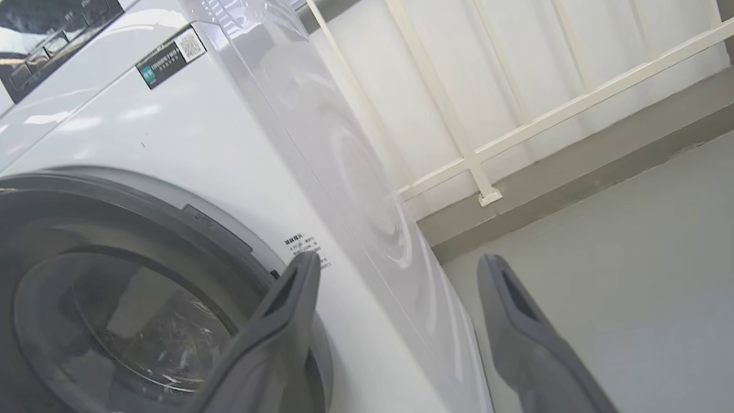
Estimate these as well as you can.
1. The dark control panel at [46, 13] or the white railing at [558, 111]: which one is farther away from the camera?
The white railing.
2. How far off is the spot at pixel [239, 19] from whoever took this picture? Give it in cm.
About 44.7 cm.
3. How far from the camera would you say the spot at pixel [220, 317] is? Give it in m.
About 0.409 m.
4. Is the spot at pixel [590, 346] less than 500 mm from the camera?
Nope.
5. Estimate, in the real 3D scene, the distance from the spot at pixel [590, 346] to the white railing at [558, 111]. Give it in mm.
About 662 mm.
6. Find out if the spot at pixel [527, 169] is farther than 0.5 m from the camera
Yep.
